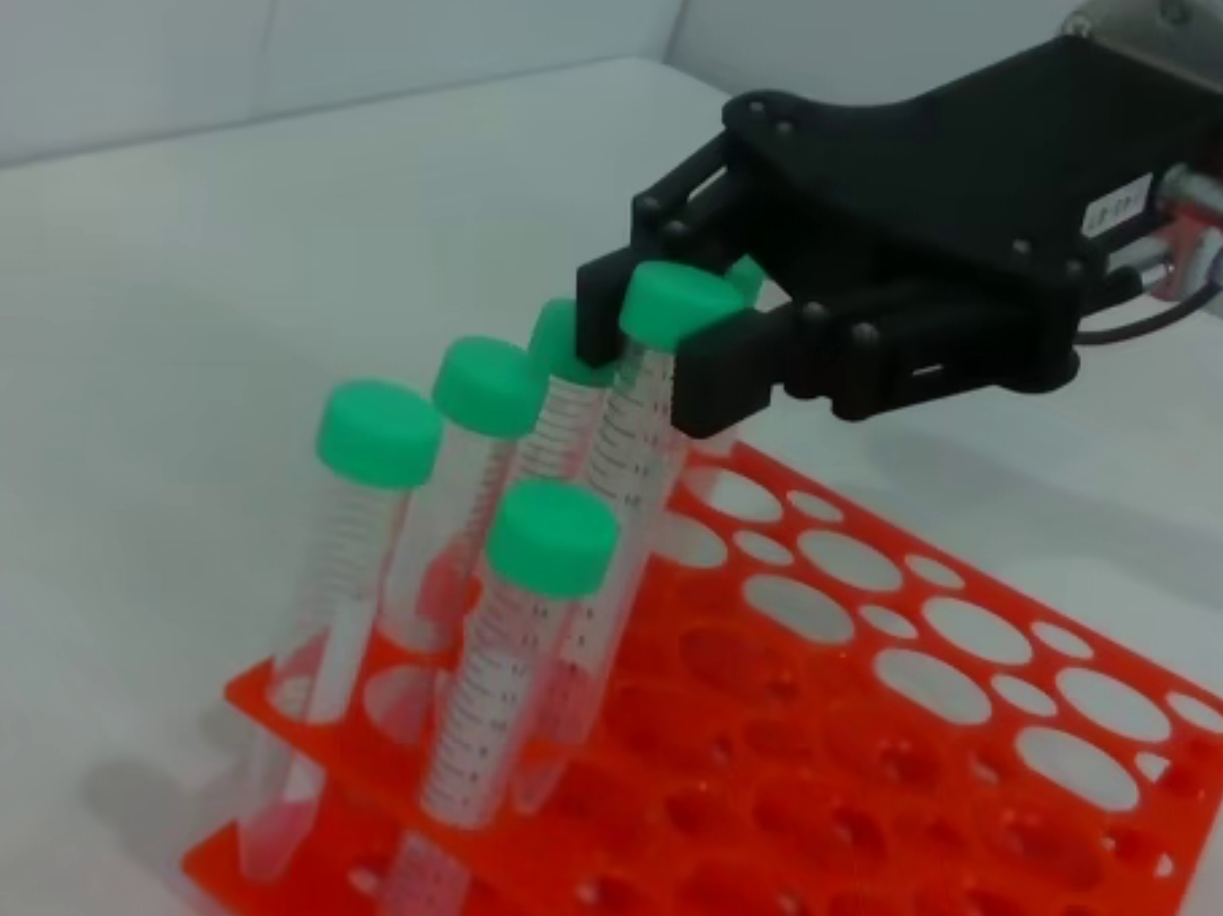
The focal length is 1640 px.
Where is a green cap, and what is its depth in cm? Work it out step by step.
Pixel: (378, 440)
Edges: (325, 416), (435, 453)
Size in pixels = sqrt((435 - 325)**2 + (453 - 416)**2) = 116 px
Physical size ~ 2.0 cm
Depth = focal length * physical size / size in pixels = 1640 * 2.0 / 116 = 28.3 cm
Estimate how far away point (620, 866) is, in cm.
30.0
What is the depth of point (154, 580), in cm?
42.2
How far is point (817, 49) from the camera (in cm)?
99.0
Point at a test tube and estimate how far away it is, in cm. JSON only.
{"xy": [550, 540], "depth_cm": 26.2}
